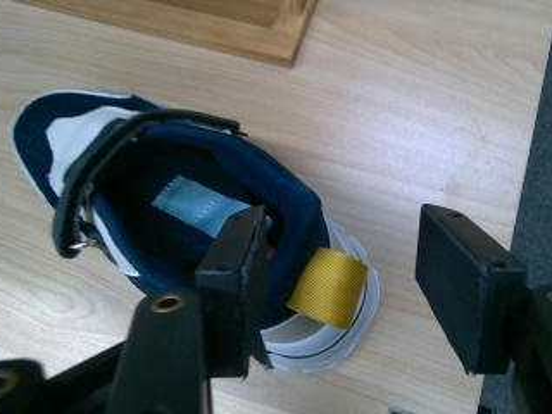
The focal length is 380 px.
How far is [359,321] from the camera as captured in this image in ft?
0.611

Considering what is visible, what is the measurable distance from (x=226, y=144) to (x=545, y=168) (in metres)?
0.924

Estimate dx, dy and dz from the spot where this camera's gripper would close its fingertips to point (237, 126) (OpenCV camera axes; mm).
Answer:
(-36, -42, 58)

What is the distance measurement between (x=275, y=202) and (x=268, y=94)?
0.125 meters

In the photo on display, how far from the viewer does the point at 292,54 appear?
247 mm

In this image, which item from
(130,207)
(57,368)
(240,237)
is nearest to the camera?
(240,237)

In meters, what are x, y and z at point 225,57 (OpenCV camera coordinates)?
(-0.034, -0.104, 0.264)

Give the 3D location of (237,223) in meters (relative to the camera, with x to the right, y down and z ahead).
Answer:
(-0.009, 0.004, 0.095)

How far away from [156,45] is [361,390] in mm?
263

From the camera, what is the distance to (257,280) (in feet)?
0.280

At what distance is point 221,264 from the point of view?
0.075 metres

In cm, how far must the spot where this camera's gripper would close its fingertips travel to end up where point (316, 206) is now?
1.5

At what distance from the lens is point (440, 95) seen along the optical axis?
23.3 cm

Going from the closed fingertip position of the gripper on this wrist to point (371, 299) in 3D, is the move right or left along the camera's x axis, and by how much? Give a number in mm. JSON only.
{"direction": "right", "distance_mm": 30}

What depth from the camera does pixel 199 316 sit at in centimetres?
6.6

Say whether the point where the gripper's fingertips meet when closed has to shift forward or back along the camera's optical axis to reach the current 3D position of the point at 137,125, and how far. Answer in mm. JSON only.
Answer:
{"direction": "forward", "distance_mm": 38}

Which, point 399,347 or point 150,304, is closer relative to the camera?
point 150,304

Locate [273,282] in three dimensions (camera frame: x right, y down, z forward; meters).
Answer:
(0.000, 0.021, 0.106)

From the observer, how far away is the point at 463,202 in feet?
0.697

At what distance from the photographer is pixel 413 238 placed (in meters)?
0.212

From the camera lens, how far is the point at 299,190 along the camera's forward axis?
0.451ft

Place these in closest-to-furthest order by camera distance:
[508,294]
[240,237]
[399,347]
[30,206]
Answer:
[508,294] < [240,237] < [399,347] < [30,206]

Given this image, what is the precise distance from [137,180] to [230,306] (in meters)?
0.119

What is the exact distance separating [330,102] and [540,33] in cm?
15.0

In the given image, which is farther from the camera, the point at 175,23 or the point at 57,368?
the point at 175,23

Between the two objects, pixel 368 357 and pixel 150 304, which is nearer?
pixel 150 304

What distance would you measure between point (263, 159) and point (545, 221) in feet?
2.874
